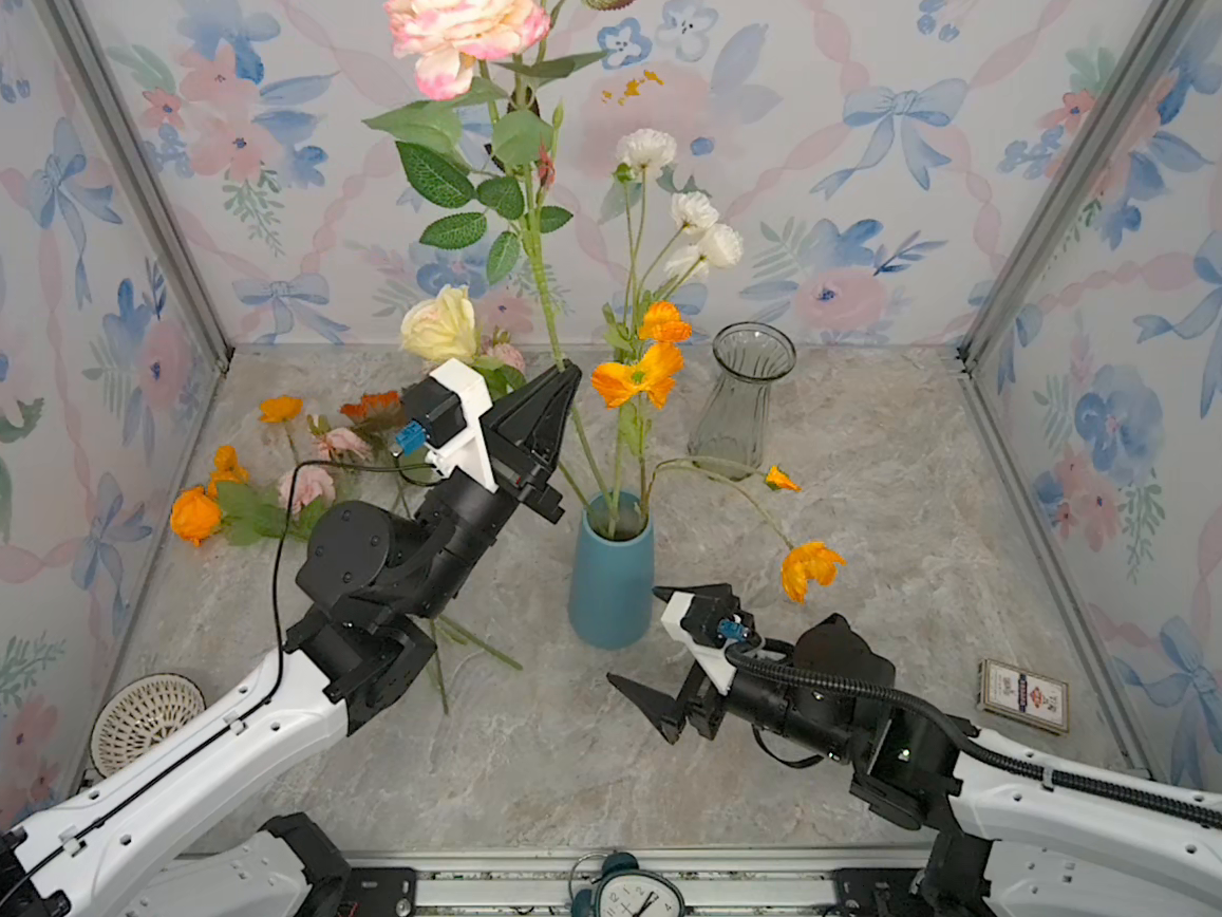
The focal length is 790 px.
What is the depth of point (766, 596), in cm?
97.5
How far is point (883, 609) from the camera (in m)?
0.966
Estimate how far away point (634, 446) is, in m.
0.715
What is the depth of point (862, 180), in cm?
104.5
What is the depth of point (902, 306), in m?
1.213
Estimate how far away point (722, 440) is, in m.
1.124
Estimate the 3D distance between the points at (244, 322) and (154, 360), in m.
0.173
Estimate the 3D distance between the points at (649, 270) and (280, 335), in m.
0.724
